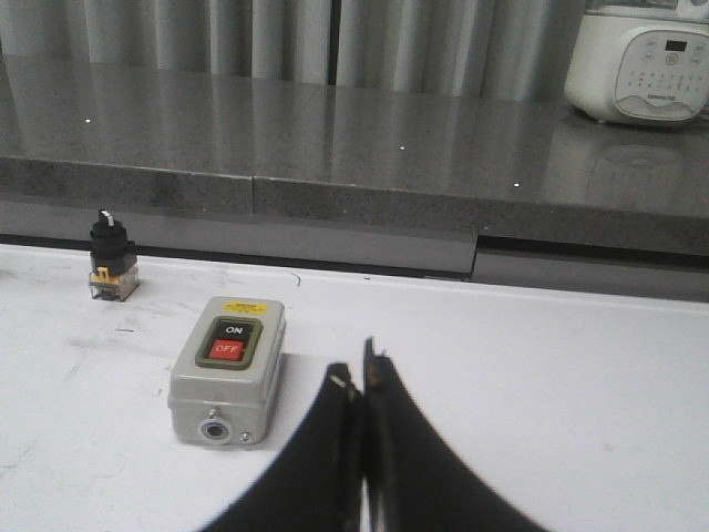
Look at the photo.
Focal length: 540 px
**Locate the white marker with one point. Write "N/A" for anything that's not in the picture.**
N/A

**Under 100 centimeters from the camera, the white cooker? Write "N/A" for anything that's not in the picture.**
yes

